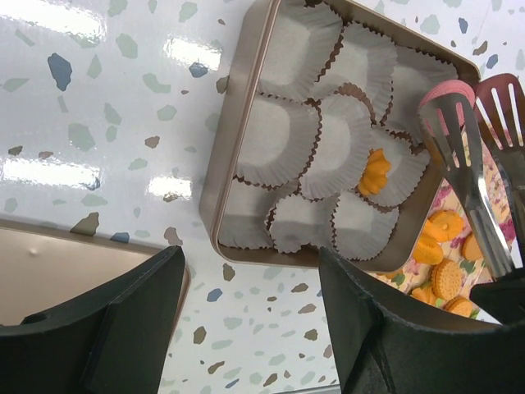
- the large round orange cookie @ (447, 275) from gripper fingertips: 12.7 inches.
